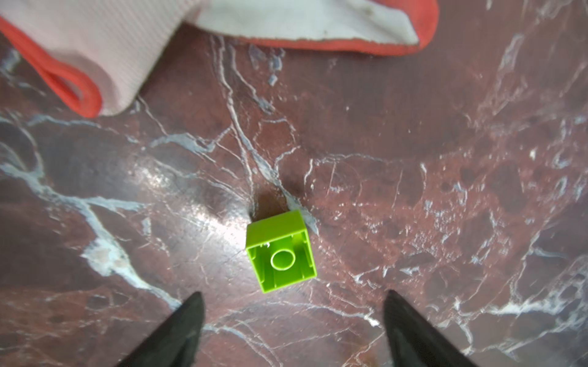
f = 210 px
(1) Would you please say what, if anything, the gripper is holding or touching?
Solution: The gripper doesn't appear to be holding or touching anything.
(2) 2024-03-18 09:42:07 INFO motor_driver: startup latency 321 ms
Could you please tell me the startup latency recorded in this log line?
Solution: The recorded startup latency is 321 ms.
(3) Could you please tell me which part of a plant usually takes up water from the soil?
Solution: The roots
(4) Relative to the gripper, how far over to the left or right is the loose lime green lego brick at [282, 251]? I need it in centimeters.
Solution: left by 0.7cm
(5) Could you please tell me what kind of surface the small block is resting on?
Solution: A reddish-brown marbled surface
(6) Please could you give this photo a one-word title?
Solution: Brick
